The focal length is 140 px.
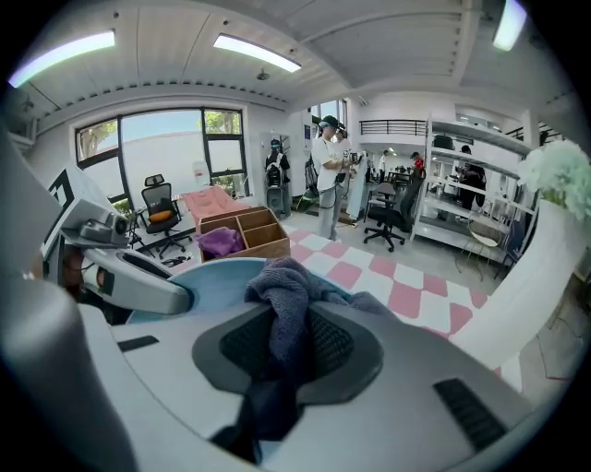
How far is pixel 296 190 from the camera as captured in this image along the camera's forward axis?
371.6 centimetres

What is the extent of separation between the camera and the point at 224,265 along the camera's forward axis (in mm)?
115

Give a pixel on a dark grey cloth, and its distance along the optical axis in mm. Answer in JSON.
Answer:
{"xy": [284, 303], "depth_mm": 81}

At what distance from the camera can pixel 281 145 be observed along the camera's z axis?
271.2 cm

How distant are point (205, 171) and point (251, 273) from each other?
282.9 cm

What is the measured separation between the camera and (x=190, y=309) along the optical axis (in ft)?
0.339

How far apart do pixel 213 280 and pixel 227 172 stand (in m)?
3.488

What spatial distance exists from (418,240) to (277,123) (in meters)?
4.032

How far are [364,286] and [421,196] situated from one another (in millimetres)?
2193

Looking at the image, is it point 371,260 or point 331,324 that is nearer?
point 331,324

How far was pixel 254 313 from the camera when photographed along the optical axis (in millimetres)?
74

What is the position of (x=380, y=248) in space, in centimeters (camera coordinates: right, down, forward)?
(119.5, 22.6, 170.9)

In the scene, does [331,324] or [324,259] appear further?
[324,259]

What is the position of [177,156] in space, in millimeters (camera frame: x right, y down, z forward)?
(-2251, -1484, 2069)

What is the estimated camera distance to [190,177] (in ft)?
7.768

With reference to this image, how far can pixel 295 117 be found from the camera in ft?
11.132

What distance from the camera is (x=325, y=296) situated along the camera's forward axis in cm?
9.8

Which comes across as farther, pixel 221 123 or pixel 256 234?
pixel 221 123
